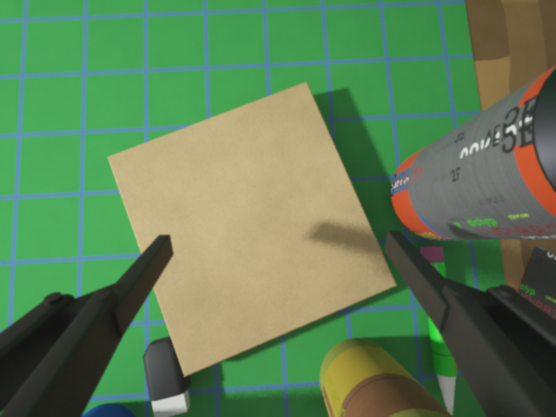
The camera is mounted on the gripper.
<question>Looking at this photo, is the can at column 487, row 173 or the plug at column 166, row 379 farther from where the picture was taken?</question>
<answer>plug</answer>
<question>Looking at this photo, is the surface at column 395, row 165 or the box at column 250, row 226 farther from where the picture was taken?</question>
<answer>surface at column 395, row 165</answer>
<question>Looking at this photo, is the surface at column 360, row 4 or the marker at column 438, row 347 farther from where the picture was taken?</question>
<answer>surface at column 360, row 4</answer>
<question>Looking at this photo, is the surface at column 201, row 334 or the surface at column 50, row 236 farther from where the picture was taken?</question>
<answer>surface at column 50, row 236</answer>
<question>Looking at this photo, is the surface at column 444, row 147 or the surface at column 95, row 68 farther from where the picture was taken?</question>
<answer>surface at column 95, row 68</answer>
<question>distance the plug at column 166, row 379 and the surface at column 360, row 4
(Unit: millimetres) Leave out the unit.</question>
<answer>306</answer>
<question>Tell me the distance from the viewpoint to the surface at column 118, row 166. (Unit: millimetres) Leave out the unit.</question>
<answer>186</answer>
